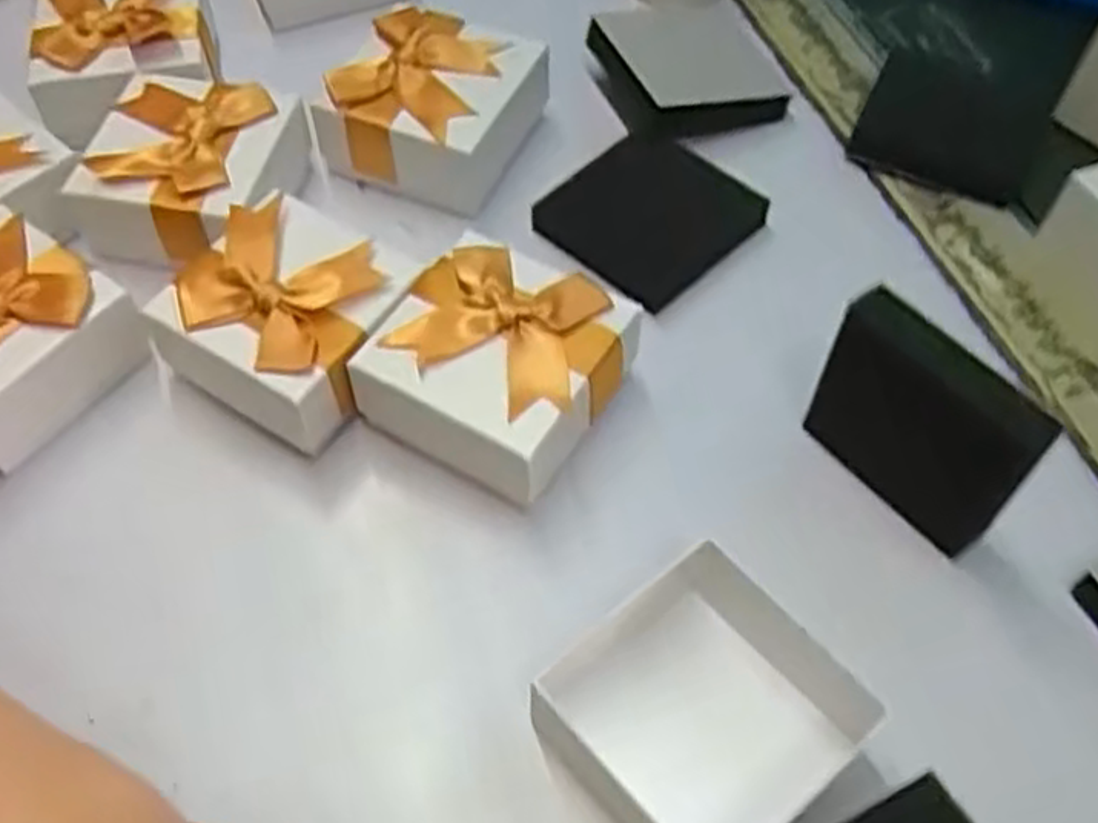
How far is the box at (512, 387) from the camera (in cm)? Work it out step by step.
Edges: (399, 300), (594, 420)
True size: about 7.7 cm
Size in the image = sqrt((594 - 399)^2 + (420 - 300)^2) = 229 px
Focal length: about 1020 px
Distance = focal length * true size / size in the image = 1020 * 7.7 / 229 = 34.3 cm
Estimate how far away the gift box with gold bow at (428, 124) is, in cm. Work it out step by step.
Edges: (326, 72), (528, 137)
True size: about 8.4 cm
Size in the image = sqrt((528 - 326)^2 + (137 - 72)^2) = 212 px
Distance = focal length * true size / size in the image = 1020 * 8.4 / 212 = 40.4 cm
